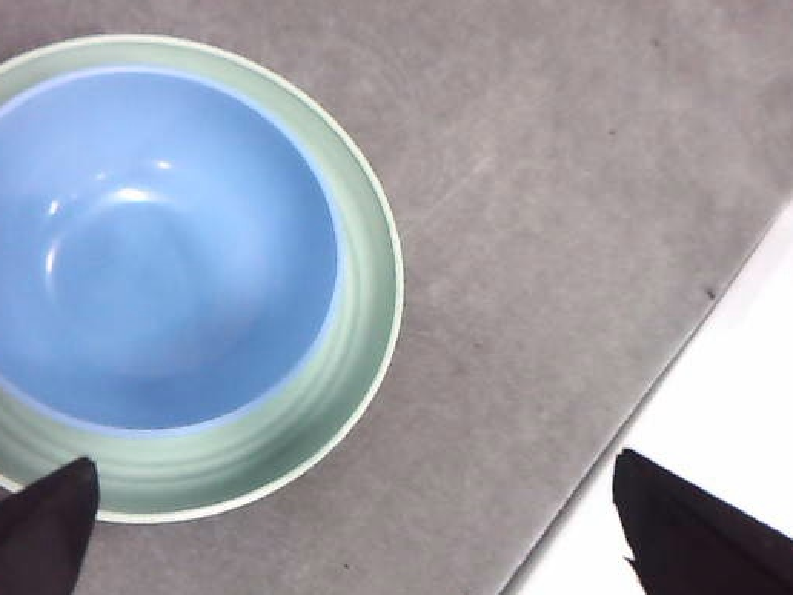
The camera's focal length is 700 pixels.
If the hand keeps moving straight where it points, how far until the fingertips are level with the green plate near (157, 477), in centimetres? ~12.9 centimetres
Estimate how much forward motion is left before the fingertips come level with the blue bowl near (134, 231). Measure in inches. ~7.3 inches
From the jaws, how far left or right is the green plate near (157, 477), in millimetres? 80 millimetres to the left
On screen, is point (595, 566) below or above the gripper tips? below
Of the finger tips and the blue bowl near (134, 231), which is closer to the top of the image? the blue bowl near (134, 231)
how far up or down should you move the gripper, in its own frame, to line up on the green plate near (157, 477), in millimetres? 88 millimetres down
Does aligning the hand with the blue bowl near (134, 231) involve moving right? no
